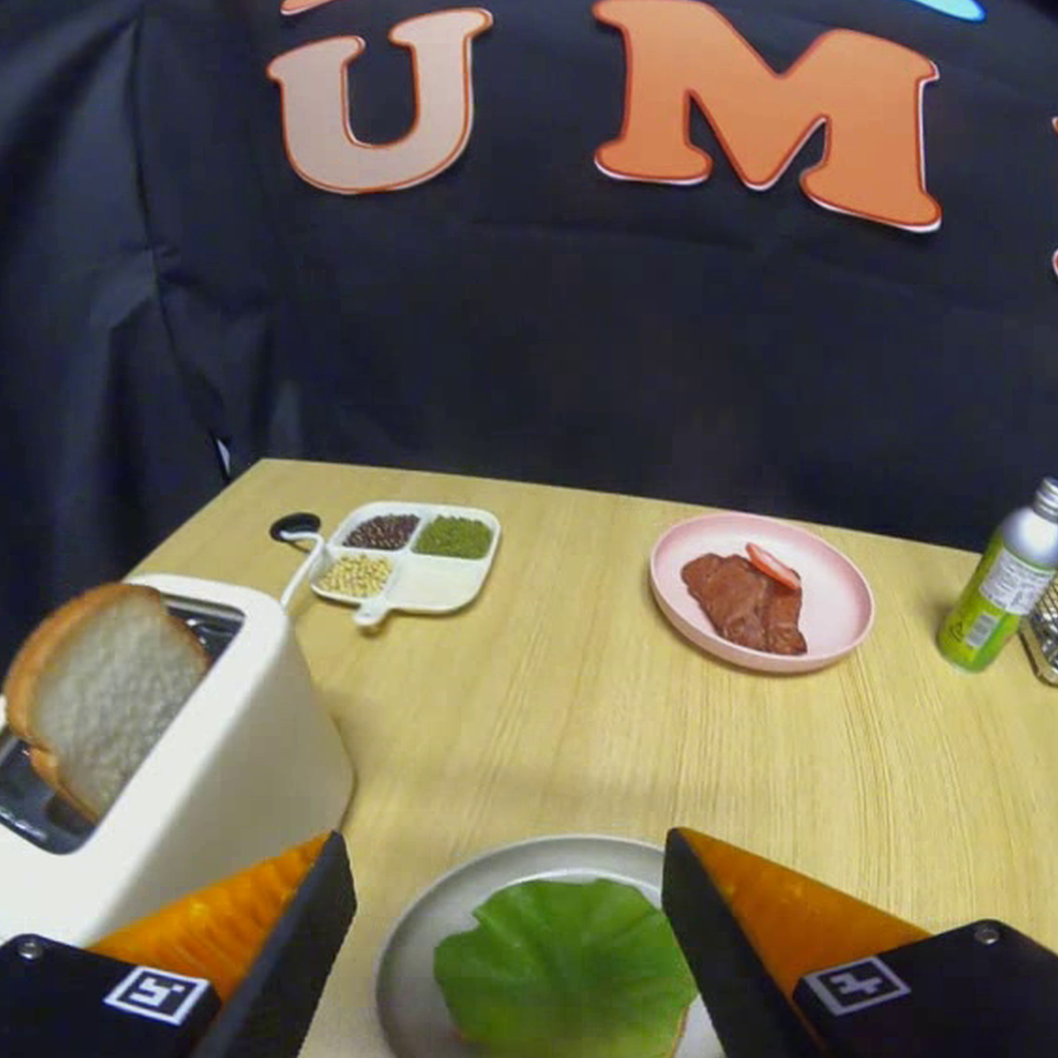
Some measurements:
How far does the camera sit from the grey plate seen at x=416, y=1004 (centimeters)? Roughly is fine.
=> 23
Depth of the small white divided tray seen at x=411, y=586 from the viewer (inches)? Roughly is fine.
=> 20
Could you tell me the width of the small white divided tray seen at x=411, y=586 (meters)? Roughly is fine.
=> 0.17
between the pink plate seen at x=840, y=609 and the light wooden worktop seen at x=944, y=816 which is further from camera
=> pink plate
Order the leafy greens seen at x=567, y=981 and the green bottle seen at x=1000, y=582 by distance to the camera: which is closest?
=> leafy greens
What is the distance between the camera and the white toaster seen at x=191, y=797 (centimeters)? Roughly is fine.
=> 18
